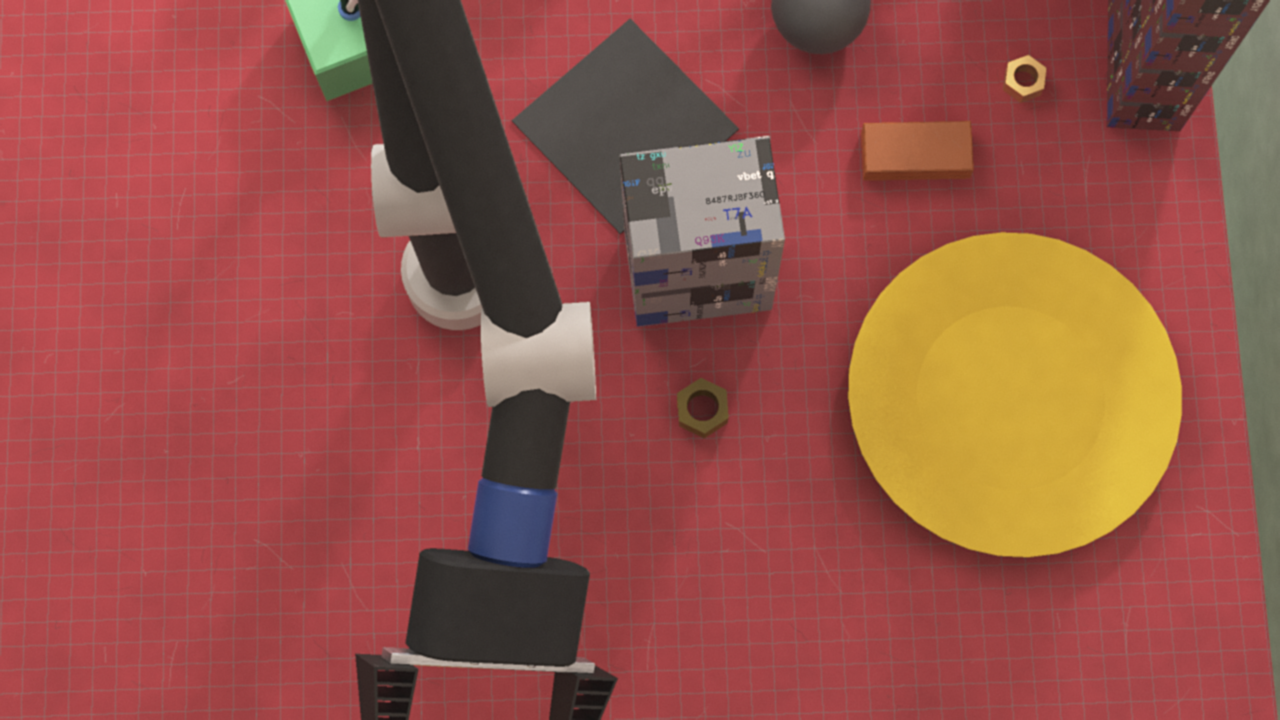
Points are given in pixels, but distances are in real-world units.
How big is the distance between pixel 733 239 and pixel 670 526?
0.720 feet

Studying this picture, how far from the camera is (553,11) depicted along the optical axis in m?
1.466

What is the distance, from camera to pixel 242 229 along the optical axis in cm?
143.1

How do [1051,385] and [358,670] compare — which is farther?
[1051,385]

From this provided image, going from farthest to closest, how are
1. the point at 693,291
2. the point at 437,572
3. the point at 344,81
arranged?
the point at 344,81
the point at 693,291
the point at 437,572

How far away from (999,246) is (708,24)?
0.827ft

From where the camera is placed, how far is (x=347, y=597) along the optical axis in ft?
4.500

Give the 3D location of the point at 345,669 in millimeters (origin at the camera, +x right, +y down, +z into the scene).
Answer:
(-188, 198, 1361)

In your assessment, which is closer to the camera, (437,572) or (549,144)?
(437,572)

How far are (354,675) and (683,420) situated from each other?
0.266 meters

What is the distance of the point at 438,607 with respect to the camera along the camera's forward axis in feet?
3.688

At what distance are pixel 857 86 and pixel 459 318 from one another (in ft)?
1.038

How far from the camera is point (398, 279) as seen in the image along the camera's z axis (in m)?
1.422

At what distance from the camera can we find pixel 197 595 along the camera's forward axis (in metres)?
1.373

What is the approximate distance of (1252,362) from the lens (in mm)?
2106

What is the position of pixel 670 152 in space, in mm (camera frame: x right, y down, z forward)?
(18, -124, 1271)

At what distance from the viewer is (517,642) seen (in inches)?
45.00
